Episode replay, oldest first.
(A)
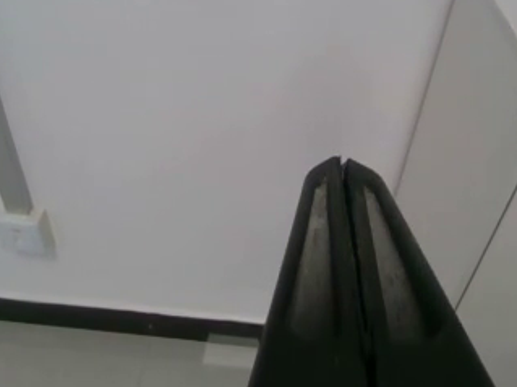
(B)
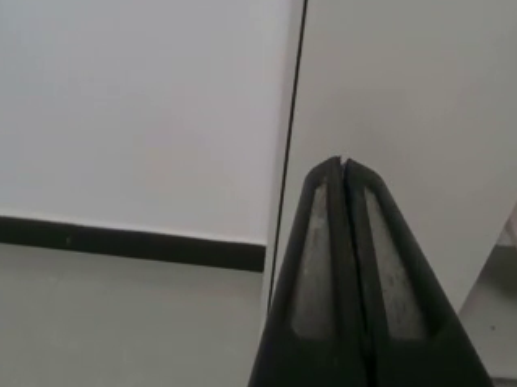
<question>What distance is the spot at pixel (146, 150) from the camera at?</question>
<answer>86.4 cm</answer>
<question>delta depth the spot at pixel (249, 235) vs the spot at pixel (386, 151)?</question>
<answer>48.5 cm</answer>
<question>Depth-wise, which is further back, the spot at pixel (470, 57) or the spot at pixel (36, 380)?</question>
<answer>the spot at pixel (36, 380)</answer>
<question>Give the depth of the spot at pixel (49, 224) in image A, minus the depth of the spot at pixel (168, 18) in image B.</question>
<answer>13.1 cm</answer>
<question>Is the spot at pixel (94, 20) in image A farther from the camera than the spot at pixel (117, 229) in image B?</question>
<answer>no</answer>
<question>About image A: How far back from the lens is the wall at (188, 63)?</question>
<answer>63.6 cm</answer>
